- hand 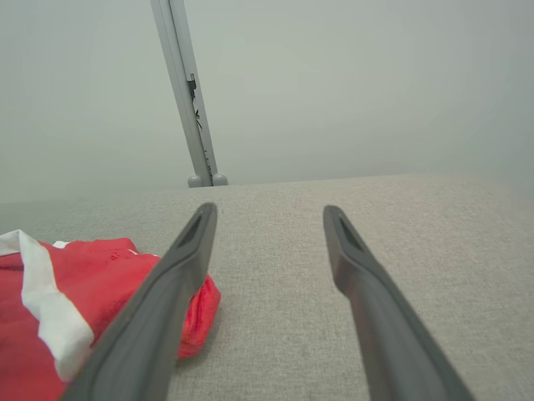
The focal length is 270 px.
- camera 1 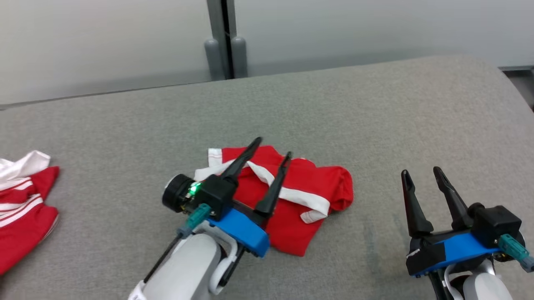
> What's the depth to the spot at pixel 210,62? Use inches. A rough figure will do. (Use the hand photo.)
approx. 23 inches
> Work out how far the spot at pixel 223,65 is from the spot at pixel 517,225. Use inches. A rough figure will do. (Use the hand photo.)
approx. 23 inches
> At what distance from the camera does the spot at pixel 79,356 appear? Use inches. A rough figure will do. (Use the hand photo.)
approx. 6 inches
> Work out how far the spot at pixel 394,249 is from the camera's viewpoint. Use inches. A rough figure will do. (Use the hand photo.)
approx. 11 inches
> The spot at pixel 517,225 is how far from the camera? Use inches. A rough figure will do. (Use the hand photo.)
approx. 11 inches
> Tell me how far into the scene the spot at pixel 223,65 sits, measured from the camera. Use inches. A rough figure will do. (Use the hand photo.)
approx. 23 inches
